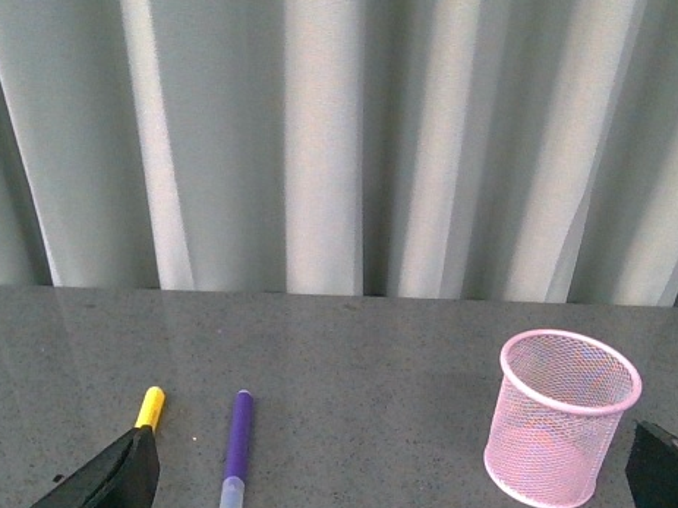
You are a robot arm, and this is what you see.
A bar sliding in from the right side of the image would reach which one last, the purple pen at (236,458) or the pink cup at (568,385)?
the purple pen

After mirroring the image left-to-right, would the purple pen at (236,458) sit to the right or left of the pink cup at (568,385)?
right

